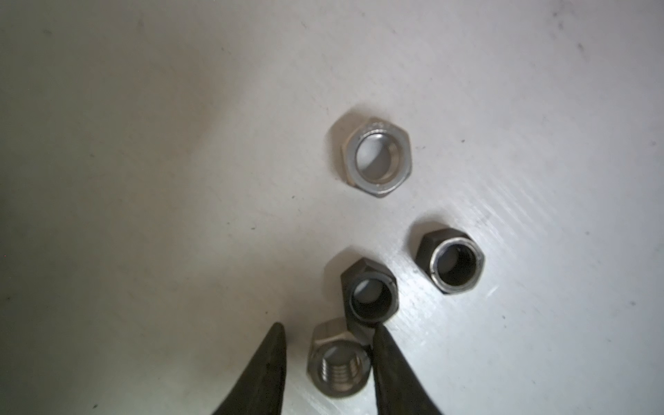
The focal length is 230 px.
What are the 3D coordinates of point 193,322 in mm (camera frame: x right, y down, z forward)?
(-56, 44, 94)

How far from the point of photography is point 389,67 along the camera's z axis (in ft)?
0.277

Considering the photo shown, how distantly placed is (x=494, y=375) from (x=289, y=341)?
8.8 cm

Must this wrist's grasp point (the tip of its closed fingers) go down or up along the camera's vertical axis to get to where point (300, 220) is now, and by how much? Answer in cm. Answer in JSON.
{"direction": "up", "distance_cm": 4.5}

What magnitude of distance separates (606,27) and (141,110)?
174mm

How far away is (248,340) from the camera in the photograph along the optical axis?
0.313ft

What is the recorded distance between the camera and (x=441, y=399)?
0.100 metres

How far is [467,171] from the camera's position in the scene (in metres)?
0.089

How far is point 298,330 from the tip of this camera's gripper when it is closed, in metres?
0.014

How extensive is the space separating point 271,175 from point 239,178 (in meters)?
0.012

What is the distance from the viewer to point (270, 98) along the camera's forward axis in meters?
0.085

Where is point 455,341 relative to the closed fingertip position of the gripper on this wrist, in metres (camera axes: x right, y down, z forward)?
(0.052, 0.003, 0.002)

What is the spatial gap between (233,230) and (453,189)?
87 millimetres

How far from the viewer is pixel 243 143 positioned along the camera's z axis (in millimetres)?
87

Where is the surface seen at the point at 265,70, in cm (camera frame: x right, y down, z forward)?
(-2.4, -4.6, 8.4)

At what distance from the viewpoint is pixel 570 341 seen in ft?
0.322

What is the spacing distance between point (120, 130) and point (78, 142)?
1.6 cm

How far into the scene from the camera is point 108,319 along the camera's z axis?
9.3cm

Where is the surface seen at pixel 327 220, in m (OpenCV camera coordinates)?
(-0.002, 0.005, 0.091)

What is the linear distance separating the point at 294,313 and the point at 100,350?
3.15 inches

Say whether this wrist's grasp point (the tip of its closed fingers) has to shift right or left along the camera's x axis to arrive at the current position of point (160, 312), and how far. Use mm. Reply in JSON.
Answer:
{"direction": "left", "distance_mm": 69}

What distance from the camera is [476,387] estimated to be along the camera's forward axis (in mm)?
100
